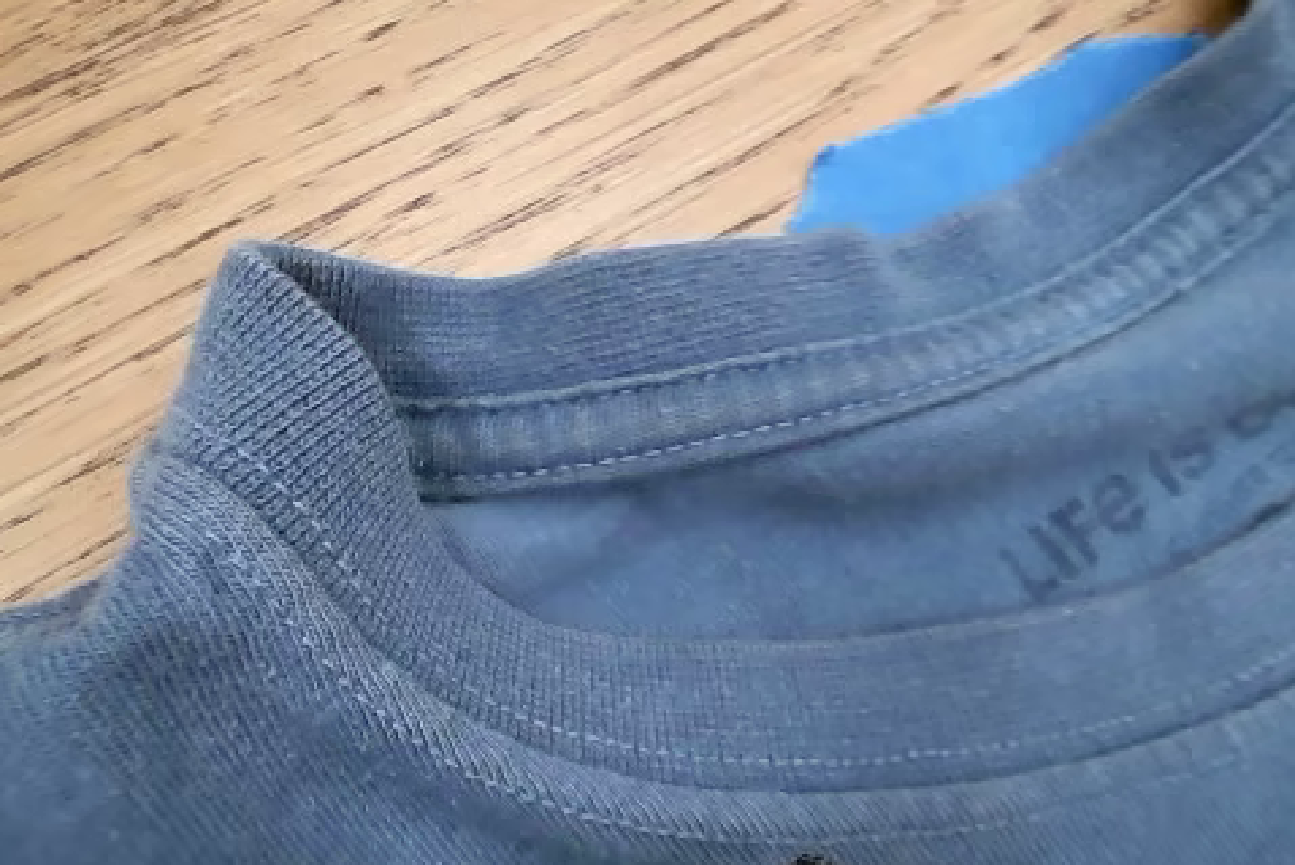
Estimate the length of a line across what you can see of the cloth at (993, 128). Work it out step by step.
True span: about 1.2 cm
Edges: (980, 96), (1015, 181)
Apparent span = sqrt((1015 - 980)^2 + (181 - 96)^2) = 92 px
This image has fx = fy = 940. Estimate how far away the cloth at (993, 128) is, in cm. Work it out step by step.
Depth = focal length * true span / apparent span = 940 * 1.2 / 92 = 12.3 cm
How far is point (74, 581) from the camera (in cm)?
9.0
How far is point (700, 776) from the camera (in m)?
0.088
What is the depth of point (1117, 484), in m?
0.106
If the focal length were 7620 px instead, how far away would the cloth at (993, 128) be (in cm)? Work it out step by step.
Depth = focal length * true span / apparent span = 7620 * 1.2 / 92 = 99.4 cm
